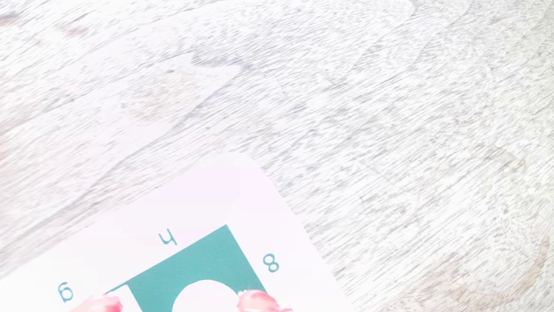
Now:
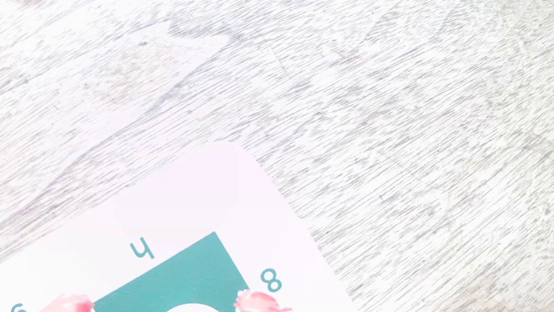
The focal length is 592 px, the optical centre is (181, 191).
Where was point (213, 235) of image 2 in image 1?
[225, 227]
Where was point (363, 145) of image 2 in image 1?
[348, 156]
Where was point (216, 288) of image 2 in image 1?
[226, 268]
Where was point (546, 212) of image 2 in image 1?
[504, 211]
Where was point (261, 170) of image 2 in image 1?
[264, 175]
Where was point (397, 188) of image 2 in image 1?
[375, 191]
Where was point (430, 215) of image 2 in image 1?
[402, 212]
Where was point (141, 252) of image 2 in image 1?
[166, 240]
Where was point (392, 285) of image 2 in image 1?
[370, 269]
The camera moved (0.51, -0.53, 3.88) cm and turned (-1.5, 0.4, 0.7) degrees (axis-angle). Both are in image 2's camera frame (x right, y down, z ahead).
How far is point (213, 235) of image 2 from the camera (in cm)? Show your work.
Match in image 1: (225, 227)
Lens distortion: small
Corrected for the turn = (225, 227) rotated by (1.5, -0.4, -0.7) degrees = (221, 211)
Disparity in y = 211 - 235 = -24 px
Pixels from centre = 211 - 191 = 20 px
Depth = (focal length * move down - pixels from centre * move ahead) / disparity = (592 * (-0.53) - 20 * 3.88) / (-24) = (-313.76 - 77.6) / (-24) = -391.36 / (-24) = 16.3 cm
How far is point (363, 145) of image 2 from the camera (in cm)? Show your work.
Match in image 1: (348, 156)
Lens distortion: too large to triangulate
Estimated depth ~ 15.9 cm
